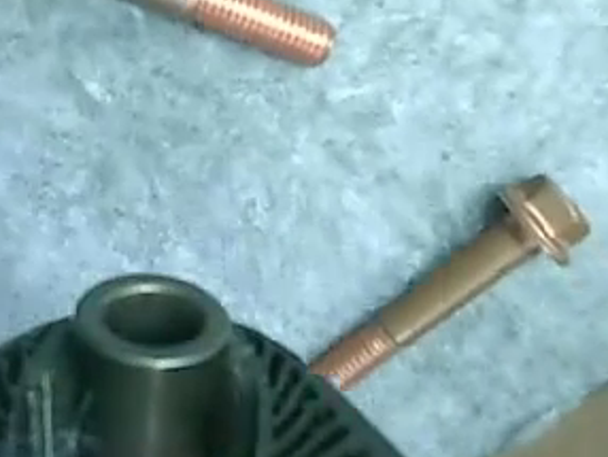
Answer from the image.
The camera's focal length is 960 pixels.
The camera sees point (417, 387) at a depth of 22.4 centimetres.
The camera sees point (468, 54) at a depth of 19.5 centimetres.
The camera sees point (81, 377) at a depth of 11.2 centimetres.
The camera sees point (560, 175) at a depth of 20.7 centimetres.
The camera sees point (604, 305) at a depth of 22.0 centimetres.
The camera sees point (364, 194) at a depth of 20.4 centimetres.
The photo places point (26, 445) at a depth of 10.4 centimetres.
